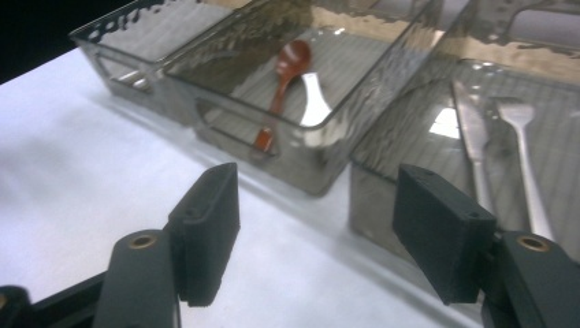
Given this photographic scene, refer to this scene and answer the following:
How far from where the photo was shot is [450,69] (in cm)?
29.5

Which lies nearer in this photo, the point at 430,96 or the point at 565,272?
the point at 565,272

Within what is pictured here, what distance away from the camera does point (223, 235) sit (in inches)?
3.21

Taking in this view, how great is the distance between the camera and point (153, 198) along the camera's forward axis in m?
0.255

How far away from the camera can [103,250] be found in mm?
228

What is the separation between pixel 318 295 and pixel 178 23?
0.406 metres

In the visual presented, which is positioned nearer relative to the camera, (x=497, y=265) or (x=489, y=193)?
(x=497, y=265)

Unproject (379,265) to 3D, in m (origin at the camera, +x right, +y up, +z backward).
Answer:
(0.060, -0.068, -0.197)

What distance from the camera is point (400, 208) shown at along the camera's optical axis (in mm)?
96

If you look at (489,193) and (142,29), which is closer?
(489,193)

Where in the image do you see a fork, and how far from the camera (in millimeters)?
(524, 152), 235 millimeters

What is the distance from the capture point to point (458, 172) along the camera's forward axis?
0.233m

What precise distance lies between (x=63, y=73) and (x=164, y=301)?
50.2 cm

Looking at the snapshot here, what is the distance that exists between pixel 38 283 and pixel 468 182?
0.329m

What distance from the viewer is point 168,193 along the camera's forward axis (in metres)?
0.257

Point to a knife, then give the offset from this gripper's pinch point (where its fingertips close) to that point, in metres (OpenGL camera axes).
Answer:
(471, 137), offset (0.144, 0.029, -0.136)

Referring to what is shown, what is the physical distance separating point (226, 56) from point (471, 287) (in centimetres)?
29.6

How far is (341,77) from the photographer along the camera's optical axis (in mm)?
336

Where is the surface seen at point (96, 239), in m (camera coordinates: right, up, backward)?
(-0.154, -0.060, -0.235)
